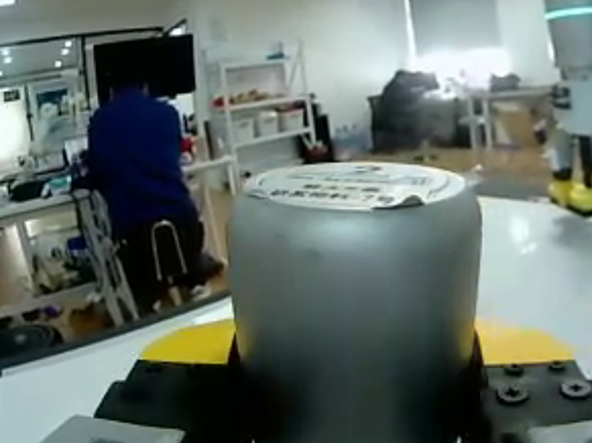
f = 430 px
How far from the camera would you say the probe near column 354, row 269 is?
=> 7 centimetres
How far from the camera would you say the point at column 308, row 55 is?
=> 528 centimetres
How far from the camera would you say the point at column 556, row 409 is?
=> 6 centimetres
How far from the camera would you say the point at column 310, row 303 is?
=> 7 centimetres
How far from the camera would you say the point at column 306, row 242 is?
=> 7 centimetres
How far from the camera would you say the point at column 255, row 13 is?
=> 490 centimetres
